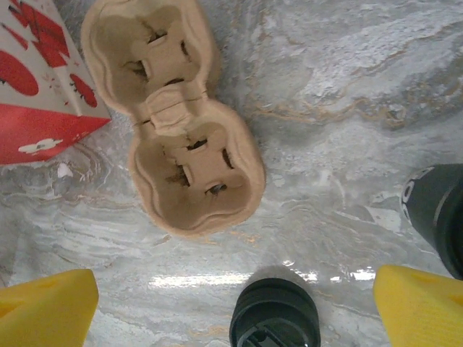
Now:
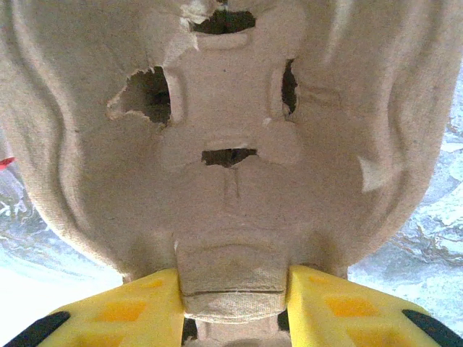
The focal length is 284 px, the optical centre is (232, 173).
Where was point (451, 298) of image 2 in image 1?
[351, 145]
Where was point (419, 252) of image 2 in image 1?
[314, 120]
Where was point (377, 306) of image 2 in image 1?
on the gripper
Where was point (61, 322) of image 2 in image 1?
on the gripper
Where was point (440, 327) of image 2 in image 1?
on the gripper
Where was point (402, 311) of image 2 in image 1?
on the gripper
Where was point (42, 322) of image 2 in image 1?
on the gripper
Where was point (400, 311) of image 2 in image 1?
on the gripper
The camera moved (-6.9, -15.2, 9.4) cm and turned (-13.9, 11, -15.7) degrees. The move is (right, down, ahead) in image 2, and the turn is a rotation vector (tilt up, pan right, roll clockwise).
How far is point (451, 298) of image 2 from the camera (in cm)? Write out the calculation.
Match in image 1: (351, 145)
Lens distortion: small
Corrected for the turn = (351, 145) rotated by (13.9, -11, 15.7) degrees = (307, 103)
Shift in y = 103 - 298 = -195 px
Pixels from centre = 103 - 173 = -70 px
Depth = (focal length * move down - pixels from centre * move ahead) / shift = (284 * (-15.2) - (-70) * 9.4) / (-195) = (-4316.8 - (-658)) / (-195) = -3658.8 / (-195) = 18.8 cm
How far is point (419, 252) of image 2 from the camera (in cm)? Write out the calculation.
Match in image 1: (314, 120)
Lens distortion: small
Corrected for the turn = (314, 120) rotated by (13.9, -11, 15.7) degrees = (282, 67)
Shift in y = 67 - 252 = -185 px
Pixels from centre = 67 - 173 = -106 px
Depth = (focal length * move down - pixels from centre * move ahead) / shift = (284 * (-15.2) - (-106) * 9.4) / (-185) = (-4316.8 - (-996.4)) / (-185) = -3320.4 / (-185) = 17.9 cm
